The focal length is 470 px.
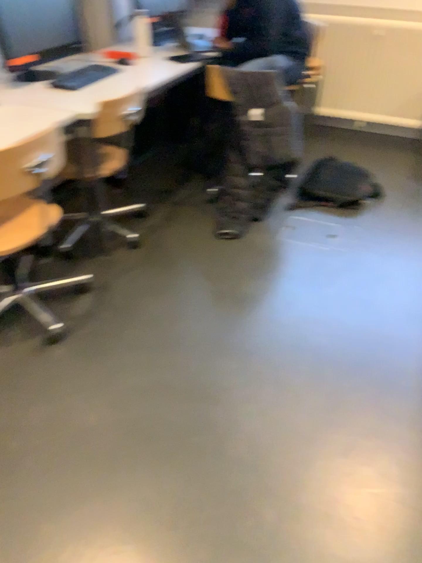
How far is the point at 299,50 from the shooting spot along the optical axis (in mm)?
2969

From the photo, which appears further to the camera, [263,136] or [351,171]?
[351,171]

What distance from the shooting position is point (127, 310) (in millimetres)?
2109

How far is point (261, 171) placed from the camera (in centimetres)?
266

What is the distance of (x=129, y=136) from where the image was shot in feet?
7.13

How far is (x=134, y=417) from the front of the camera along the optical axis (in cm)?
163

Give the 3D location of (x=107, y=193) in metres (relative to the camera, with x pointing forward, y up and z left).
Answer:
(2.60, 0.45, 0.57)

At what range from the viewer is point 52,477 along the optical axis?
1.45 meters

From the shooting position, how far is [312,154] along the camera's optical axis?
12.2ft

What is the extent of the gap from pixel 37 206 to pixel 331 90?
2.92 metres

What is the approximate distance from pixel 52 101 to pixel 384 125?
279 cm

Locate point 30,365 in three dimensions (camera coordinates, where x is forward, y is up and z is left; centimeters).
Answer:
(183, -35, 70)

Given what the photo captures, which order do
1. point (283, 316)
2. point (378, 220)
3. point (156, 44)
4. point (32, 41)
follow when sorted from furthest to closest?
1. point (156, 44)
2. point (378, 220)
3. point (32, 41)
4. point (283, 316)

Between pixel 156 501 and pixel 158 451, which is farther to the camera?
pixel 158 451

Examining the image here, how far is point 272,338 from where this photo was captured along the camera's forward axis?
1.97m

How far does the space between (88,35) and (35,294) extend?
1.92 m

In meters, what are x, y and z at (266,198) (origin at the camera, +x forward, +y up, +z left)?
(2.69, 0.44, -0.32)

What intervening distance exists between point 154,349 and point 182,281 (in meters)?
0.47

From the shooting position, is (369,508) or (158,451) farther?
(158,451)

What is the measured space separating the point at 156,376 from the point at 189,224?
116cm

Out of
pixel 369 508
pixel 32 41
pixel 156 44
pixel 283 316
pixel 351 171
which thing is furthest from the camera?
pixel 156 44

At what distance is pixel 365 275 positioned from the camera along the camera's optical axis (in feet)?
7.69

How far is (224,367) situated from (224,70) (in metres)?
1.66
